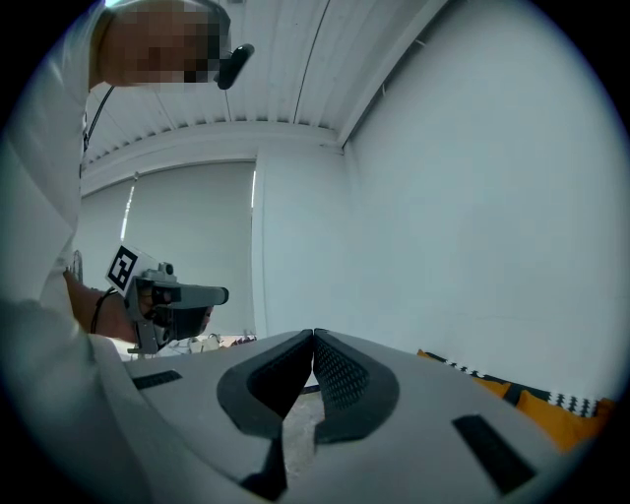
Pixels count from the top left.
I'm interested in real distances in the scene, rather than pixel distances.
distance the point at x=238, y=135 to the point at x=349, y=317: 211.7 centimeters
which farther the point at x=227, y=169 or the point at x=384, y=325: The point at x=227, y=169
estimated depth of the point at x=349, y=317: 131.3 centimeters
the point at x=382, y=283 distance from viewpoint: 117.6 centimeters
less depth (the point at x=443, y=317 vs the point at x=238, y=135): The point at x=443, y=317
lens-to-point at x=188, y=211 distance: 116.4 centimeters
measured distance the point at x=384, y=325 to the point at x=443, y=317: 54.5 centimeters
